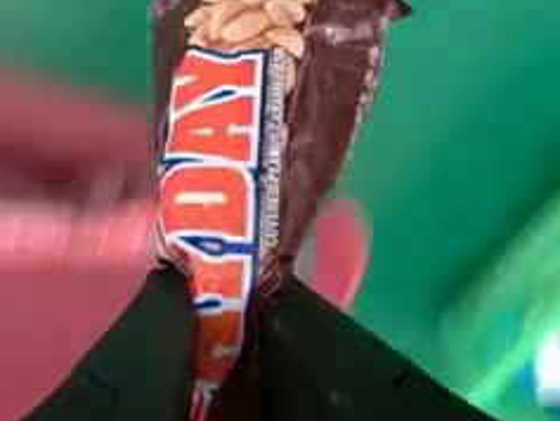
Taking depth into account, what's the distance between the brown candy bar located at x=251, y=195 and the point at x=128, y=60?
A) 17 inches
B) 28 inches
C) 6 inches
D) 10 inches
C) 6 inches
So how far away from us is the brown candy bar located at x=251, y=195 in this picture?
A) 4 inches
B) 14 inches
C) 6 inches
D) 9 inches
A) 4 inches
At what distance from the camera does the point at x=126, y=95 appear?
A) 10 inches
B) 5 inches
C) 1 inch
D) 3 inches
A) 10 inches
What's the spatial distance between the point at x=445, y=204 and the point at x=329, y=351?
A) 3 inches
B) 5 inches
C) 13 inches
D) 8 inches
D) 8 inches
Estimate how far from the lens the point at x=346, y=46 is.
A) 2 inches
B) 4 inches
C) 1 inch
D) 3 inches
B) 4 inches
The point at x=495, y=195 is it farther from camera than the point at x=128, y=60?
A) Yes
B) No
A) Yes
